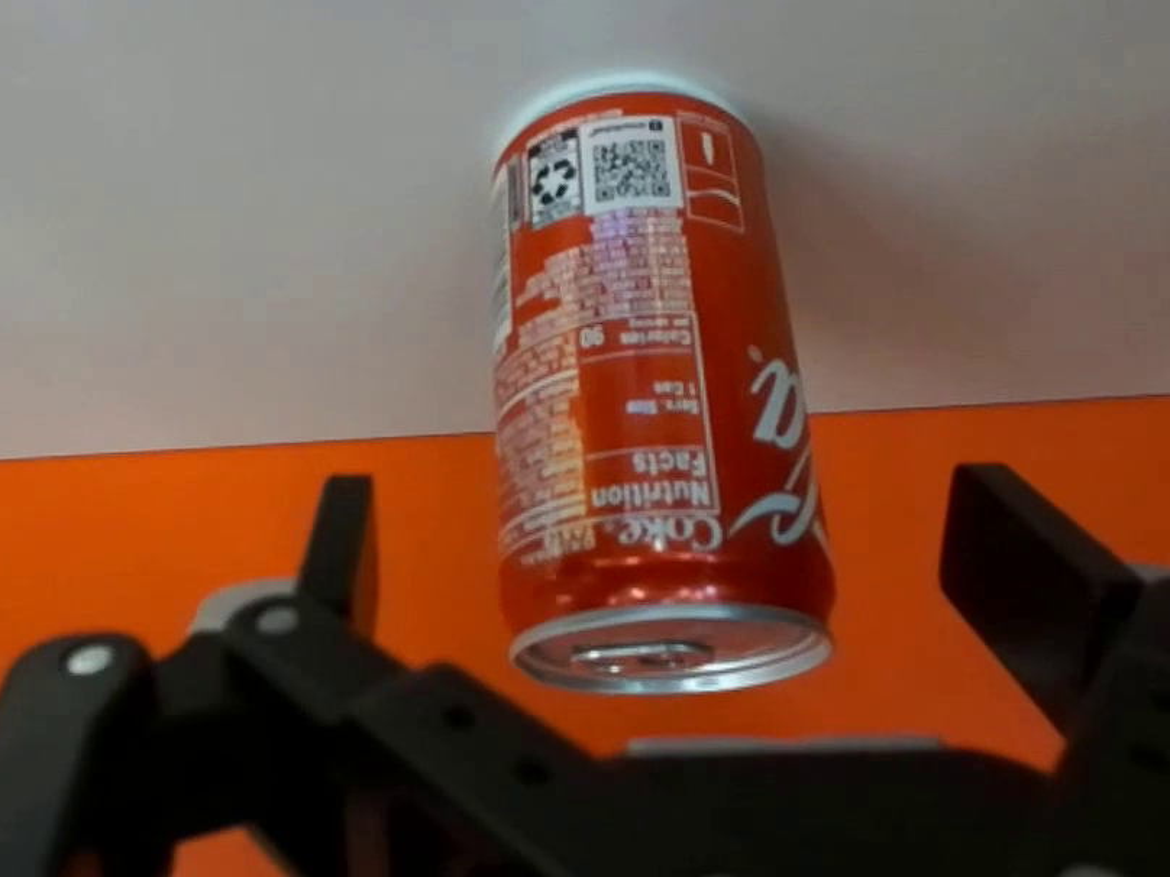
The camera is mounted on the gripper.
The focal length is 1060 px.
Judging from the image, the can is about 116 millimeters long.
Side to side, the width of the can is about 56 millimeters.
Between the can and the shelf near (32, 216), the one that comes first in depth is the can.
